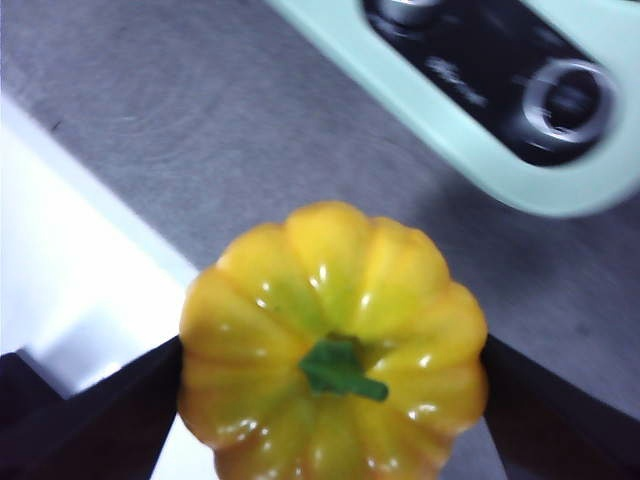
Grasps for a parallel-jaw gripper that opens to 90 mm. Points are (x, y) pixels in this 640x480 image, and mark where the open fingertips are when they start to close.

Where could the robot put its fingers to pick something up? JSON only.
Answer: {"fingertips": [[530, 51], [587, 170]]}

